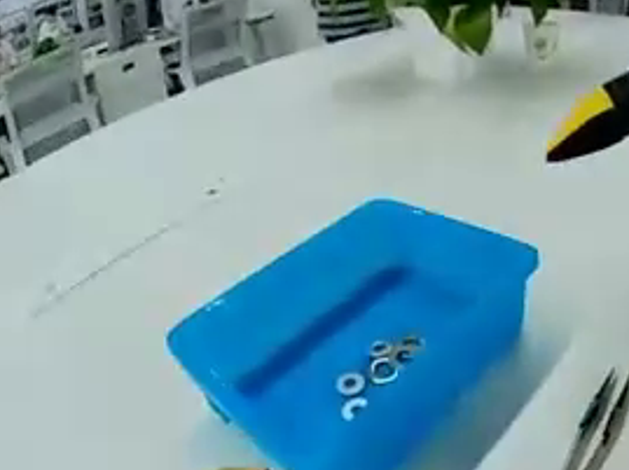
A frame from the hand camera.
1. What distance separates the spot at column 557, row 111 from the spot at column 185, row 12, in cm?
246.9 centimetres.
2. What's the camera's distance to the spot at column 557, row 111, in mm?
581 millimetres.
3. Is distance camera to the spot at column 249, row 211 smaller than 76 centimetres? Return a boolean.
True
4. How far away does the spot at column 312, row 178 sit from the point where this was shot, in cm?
50.8 centimetres.
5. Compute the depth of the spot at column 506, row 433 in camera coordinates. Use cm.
20.8 centimetres.
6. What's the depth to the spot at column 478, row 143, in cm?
51.3 centimetres.
